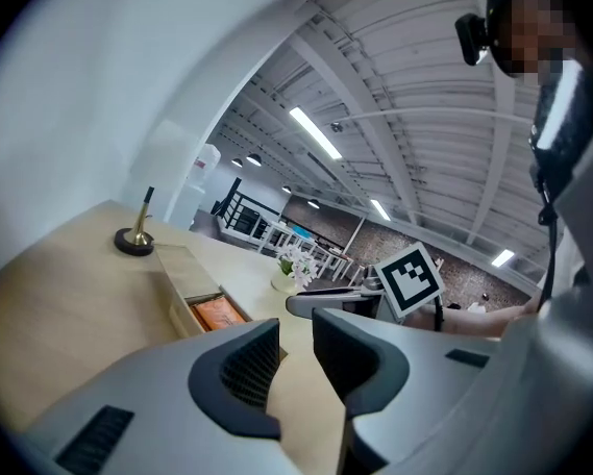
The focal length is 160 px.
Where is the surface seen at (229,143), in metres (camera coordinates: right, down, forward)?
(-2.231, -3.171, 4.565)

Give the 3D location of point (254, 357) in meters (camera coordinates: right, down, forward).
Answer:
(-0.023, 0.068, 0.074)

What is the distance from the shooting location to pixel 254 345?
0.07 metres

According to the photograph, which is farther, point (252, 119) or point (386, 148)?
point (252, 119)

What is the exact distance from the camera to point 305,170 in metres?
4.82

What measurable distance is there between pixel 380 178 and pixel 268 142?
337.7 cm

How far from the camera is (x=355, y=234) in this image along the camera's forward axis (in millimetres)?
4765

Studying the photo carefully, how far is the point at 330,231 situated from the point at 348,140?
2814 mm

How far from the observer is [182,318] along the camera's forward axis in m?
0.23

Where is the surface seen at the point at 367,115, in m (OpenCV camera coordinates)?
(0.860, -1.481, 1.522)

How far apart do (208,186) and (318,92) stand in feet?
14.07

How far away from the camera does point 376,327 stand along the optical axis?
0.246ft

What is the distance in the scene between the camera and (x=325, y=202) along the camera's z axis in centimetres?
519.7

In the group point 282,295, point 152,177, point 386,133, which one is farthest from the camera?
point 386,133

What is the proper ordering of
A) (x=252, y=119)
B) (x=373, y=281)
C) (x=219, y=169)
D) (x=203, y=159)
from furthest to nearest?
(x=219, y=169) → (x=252, y=119) → (x=203, y=159) → (x=373, y=281)

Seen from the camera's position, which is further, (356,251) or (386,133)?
(356,251)

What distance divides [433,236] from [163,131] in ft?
18.12

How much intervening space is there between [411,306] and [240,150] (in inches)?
230.15

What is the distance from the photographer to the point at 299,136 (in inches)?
123.90

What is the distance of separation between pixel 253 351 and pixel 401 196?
3980 mm

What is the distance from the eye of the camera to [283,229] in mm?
3236

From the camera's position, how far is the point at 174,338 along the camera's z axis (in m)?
0.22
